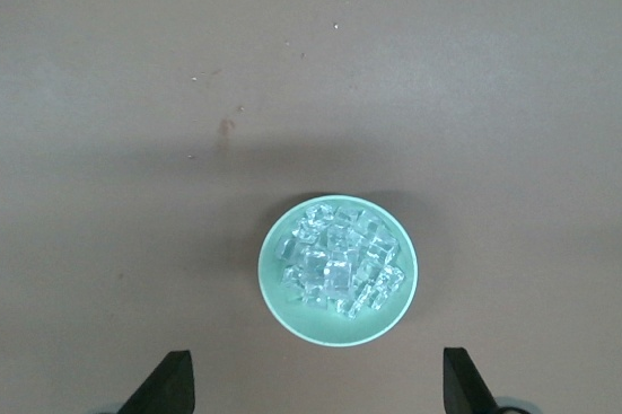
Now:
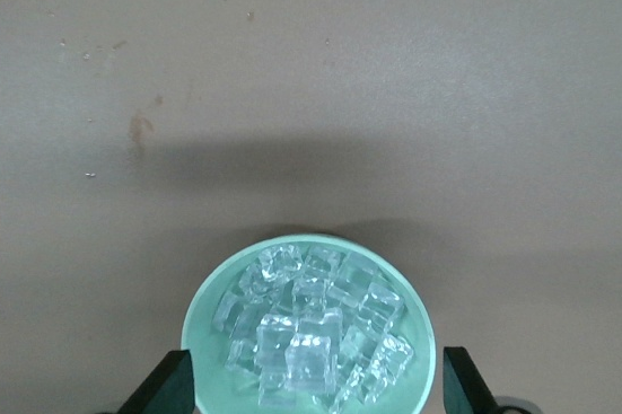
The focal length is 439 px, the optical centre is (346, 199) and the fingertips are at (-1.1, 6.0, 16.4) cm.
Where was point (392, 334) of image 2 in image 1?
[390, 265]
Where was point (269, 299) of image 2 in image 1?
[312, 239]
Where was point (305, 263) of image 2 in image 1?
[335, 216]
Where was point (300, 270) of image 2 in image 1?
[332, 220]
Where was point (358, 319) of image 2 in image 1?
[368, 255]
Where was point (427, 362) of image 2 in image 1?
[411, 283]
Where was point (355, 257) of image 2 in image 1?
[367, 214]
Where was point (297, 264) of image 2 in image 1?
[330, 216]
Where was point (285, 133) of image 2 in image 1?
[323, 132]
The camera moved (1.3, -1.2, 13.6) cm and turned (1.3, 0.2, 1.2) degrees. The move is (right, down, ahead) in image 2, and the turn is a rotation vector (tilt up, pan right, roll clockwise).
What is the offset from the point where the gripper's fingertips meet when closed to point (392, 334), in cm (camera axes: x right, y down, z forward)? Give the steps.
Same point in image 1: (390, 265)
Lens distortion: small
Corrected for the turn = (390, 265) rotated by (-1.3, -0.2, -1.2) degrees = (390, 274)
Shift in y = 274 - 334 = -60 px
Pixels from centre = 274 - 199 = 75 px
Depth = (focal length * move down - pixels from centre * move ahead) / shift = (439 * (-1.2) - 75 * 13.6) / (-60) = (-526.8 - 1020) / (-60) = -1546.8 / (-60) = 25.8 cm
Right of the camera = (x - centre x) * depth / focal length = (392 - 346) * 25.8 / 439 = 2.7 cm
Down from the camera = (y - centre y) * depth / focal length = (334 - 199) * 25.8 / 439 = 7.9 cm
From the fingertips = (right, down, depth) - fingertips = (2.7, 7.9, 25.8) - (-1.1, 6.0, 16.4) = (3.8, 1.9, 9.4) cm
Between the fingers? no
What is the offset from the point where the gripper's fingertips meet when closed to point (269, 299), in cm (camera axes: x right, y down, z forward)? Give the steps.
Same point in image 1: (312, 239)
Lens distortion: small
Corrected for the turn = (312, 239) rotated by (-1.3, -0.2, -1.2) degrees = (311, 250)
Shift in y = 250 - 299 = -49 px
Pixels from centre = 250 - 199 = 51 px
Depth = (focal length * move down - pixels from centre * move ahead) / shift = (439 * (-1.2) - 51 * 13.6) / (-49) = (-526.8 - 693.6) / (-49) = -1220.4 / (-49) = 24.9 cm
Right of the camera = (x - centre x) * depth / focal length = (269 - 346) * 24.9 / 439 = -4.4 cm
Down from the camera = (y - centre y) * depth / focal length = (299 - 199) * 24.9 / 439 = 5.7 cm
From the fingertips = (right, down, depth) - fingertips = (-4.4, 5.7, 24.9) - (-1.1, 6.0, 16.4) = (-3.3, -0.3, 8.5) cm
Between the fingers? no
